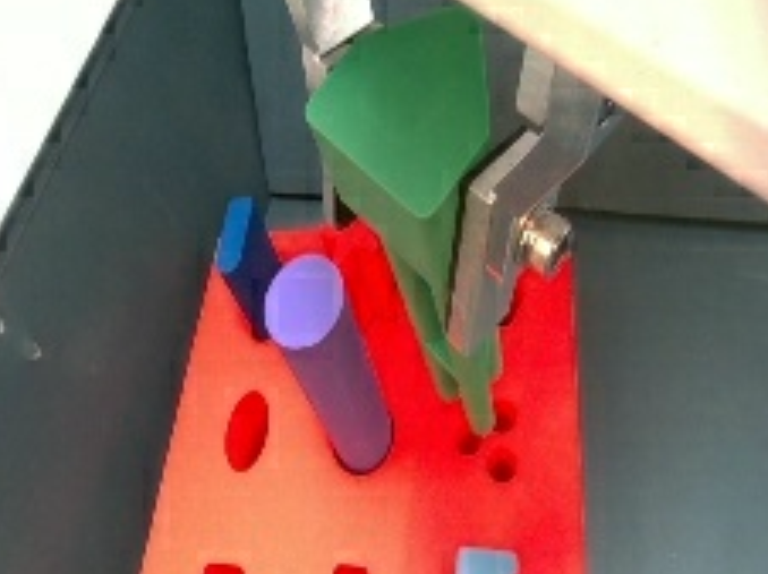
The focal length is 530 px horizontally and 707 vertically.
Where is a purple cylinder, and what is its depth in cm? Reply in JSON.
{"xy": [310, 317], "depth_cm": 20.4}
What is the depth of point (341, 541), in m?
0.273
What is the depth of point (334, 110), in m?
0.129
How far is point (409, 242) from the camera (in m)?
0.124
